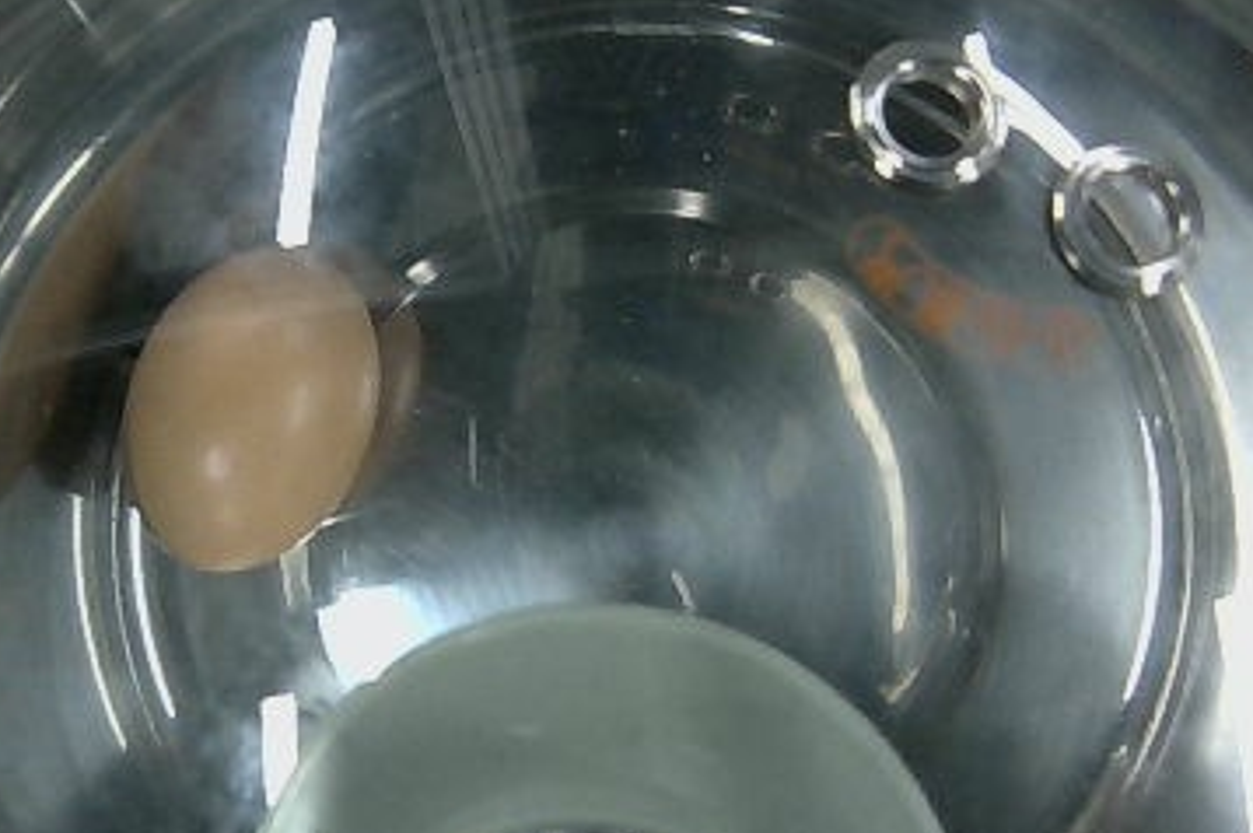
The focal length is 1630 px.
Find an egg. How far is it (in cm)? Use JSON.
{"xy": [250, 418], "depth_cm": 27.2}
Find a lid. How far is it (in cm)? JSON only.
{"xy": [582, 113], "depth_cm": 26.0}
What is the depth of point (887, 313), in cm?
28.0
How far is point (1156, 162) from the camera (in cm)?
22.5
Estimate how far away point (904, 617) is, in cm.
29.1
